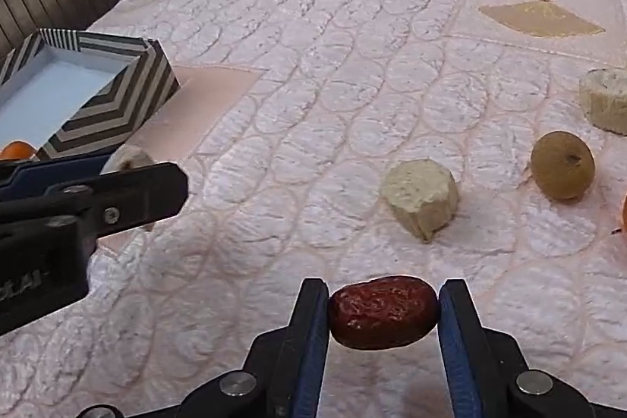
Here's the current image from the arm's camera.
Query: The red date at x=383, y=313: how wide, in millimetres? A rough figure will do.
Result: 19 mm
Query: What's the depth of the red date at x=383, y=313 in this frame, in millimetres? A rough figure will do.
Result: 116 mm
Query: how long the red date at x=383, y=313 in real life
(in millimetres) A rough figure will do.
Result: 28 mm
